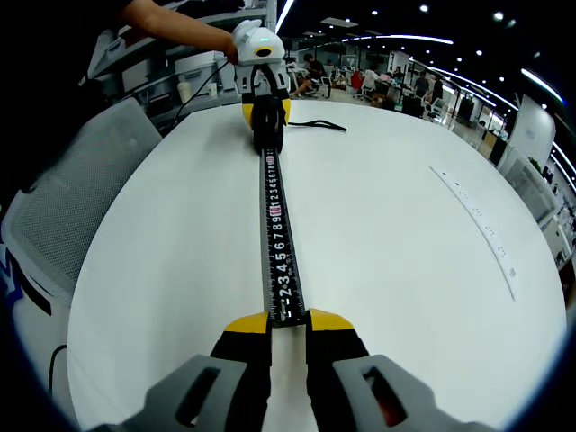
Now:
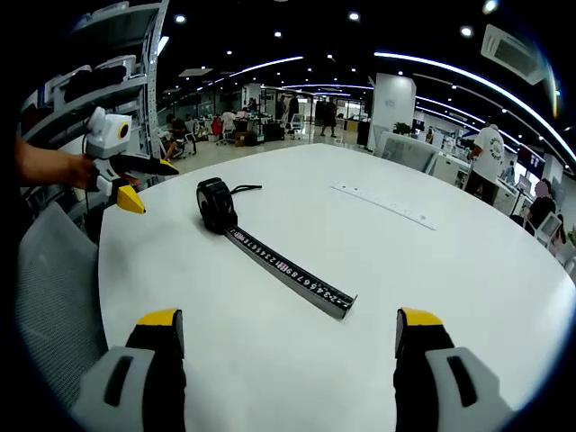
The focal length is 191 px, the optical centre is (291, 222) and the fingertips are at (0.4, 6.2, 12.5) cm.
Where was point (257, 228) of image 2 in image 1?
[308, 165]
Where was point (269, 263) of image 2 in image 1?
[267, 198]
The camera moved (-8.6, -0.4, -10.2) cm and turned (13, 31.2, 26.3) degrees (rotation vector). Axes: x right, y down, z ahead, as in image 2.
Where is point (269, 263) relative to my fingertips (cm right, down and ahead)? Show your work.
Match in image 1: (267, 198)
Lens distortion: small
Corrected for the turn = (267, 198) rotated by (-13, -31.2, -26.3) degrees = (143, 286)
Disparity in x = 143 - 269 = -126 px
Pixels from centre = 143 - 291 = -148 px
Depth = (focal length * move right - pixels from centre * move ahead) / disparity = (191 * (-8.6) - (-148) * (-10.2)) / (-126) = (-1642.6 - 1509.6) / (-126) = -3152.2 / (-126) = 25.0 cm
Right of the camera = (x - centre x) * depth / focal length = (269 - 291) * 25.0 / 191 = -2.9 cm
Down from the camera = (y - centre y) * depth / focal length = (263 - 222) * 25.0 / 191 = 5.4 cm
Offset = (right, down, depth) - fingertips = (-2.9, 5.4, 25.0) - (0.4, 6.2, 12.5) = (-3.3, -0.8, 12.5) cm
If I closed now, would that point be between the fingertips? no
